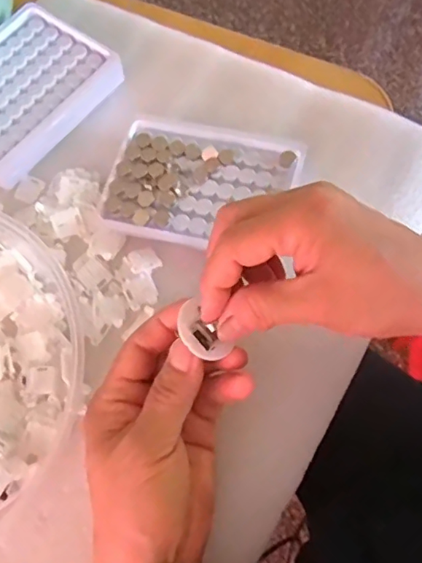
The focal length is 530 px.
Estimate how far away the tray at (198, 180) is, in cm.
36.5
